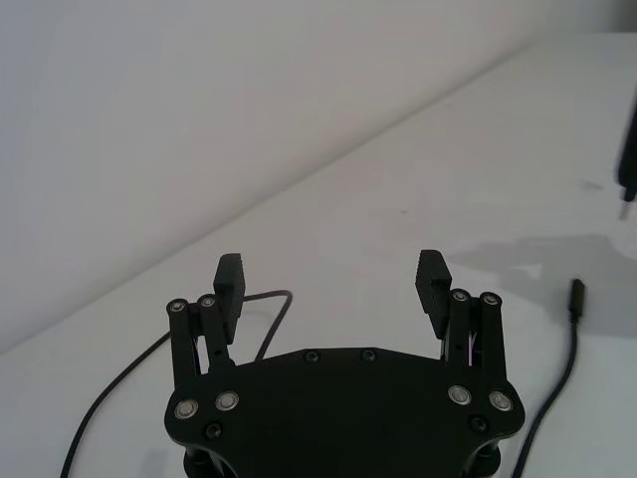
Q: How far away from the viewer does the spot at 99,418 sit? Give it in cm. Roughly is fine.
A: About 34 centimetres from the camera.
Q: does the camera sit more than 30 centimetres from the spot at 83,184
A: Yes.
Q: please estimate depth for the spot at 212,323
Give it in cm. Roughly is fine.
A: The spot at 212,323 sits about 14 centimetres away.
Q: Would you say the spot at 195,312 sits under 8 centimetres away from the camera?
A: No.
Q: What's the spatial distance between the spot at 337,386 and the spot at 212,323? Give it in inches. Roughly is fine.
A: 2 inches
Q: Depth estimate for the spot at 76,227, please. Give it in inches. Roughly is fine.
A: Close to 16 inches.
